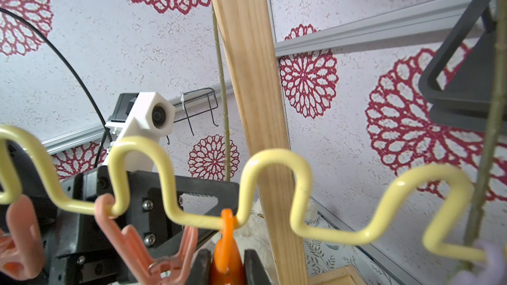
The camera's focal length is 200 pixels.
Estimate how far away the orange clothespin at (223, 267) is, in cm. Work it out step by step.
Real size: about 1.4 cm
Endpoints: (211, 267), (242, 267)
Apparent size = 242 - 211 = 31 px
Distance = focal length * real size / apparent size = 200 * 1.4 / 31 = 9.0 cm
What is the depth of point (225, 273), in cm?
8.4
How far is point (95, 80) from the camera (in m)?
0.470
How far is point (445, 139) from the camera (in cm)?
27.3
